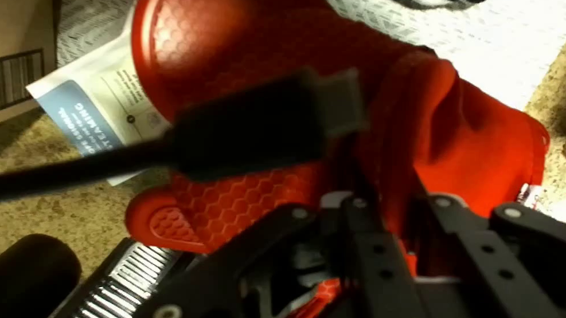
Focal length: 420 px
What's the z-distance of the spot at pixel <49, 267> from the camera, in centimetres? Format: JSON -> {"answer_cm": 42.9}
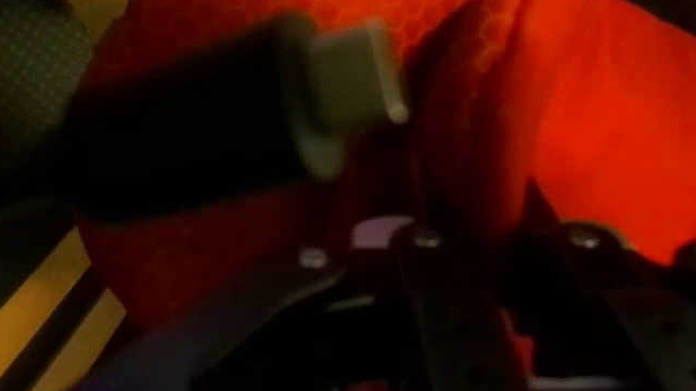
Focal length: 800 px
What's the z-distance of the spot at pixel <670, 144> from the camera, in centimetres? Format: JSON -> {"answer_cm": 17.1}
